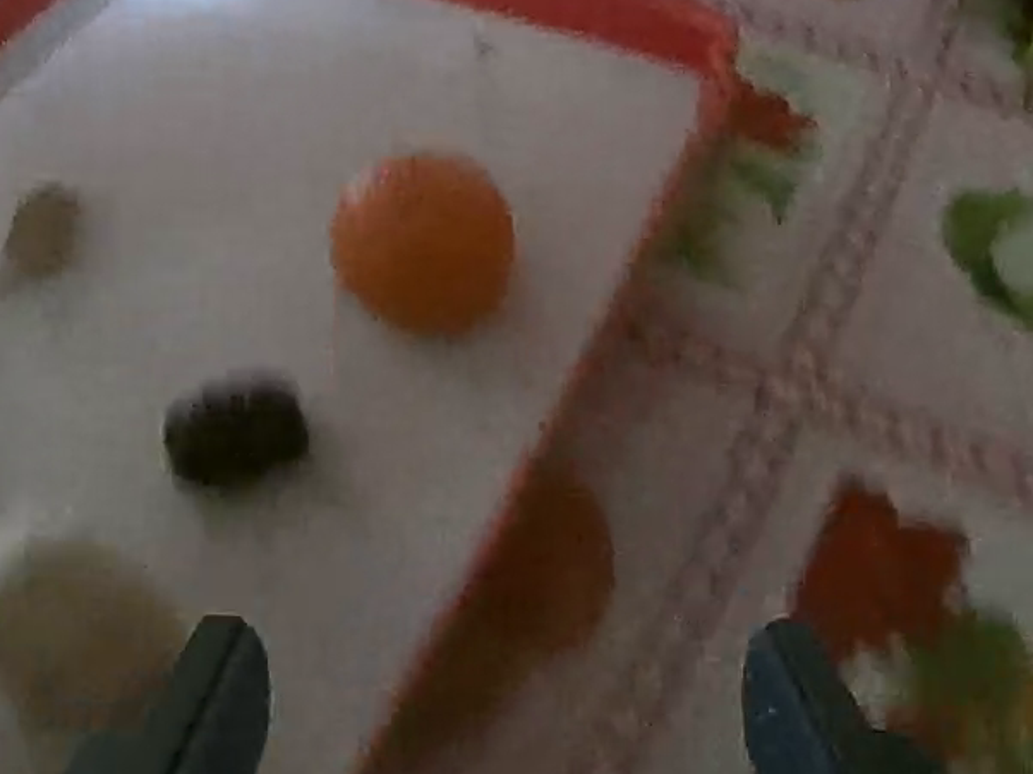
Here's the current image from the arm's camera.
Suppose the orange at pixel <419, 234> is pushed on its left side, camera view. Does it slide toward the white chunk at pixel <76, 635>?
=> no
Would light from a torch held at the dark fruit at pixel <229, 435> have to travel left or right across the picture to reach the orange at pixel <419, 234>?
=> right
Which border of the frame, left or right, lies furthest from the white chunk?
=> right
